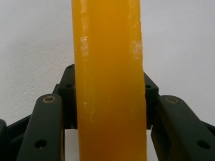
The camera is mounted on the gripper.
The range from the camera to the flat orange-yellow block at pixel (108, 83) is 7.5 centimetres.
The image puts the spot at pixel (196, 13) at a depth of 16.3 centimetres.
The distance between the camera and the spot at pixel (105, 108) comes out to 7.4 centimetres.
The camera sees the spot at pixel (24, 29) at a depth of 13.9 centimetres.
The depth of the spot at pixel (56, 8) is 14.5 centimetres.
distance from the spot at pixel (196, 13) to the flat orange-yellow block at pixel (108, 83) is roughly 14.4 centimetres
